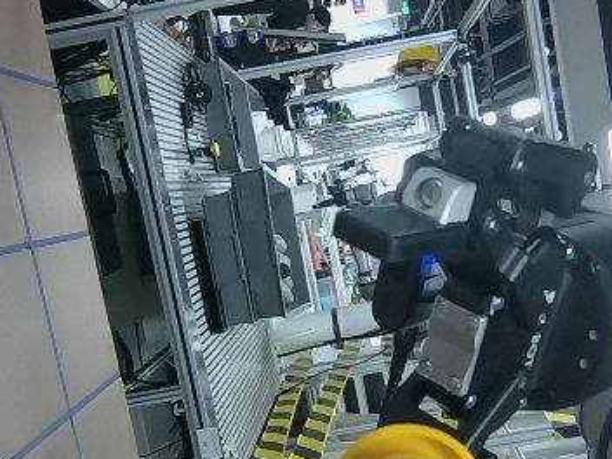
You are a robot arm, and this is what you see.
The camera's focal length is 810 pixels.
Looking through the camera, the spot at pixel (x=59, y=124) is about 132 cm away.
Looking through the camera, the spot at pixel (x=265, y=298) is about 215 cm away.
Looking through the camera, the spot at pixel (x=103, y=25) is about 196 cm away.
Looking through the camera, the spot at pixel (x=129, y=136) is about 196 cm away.
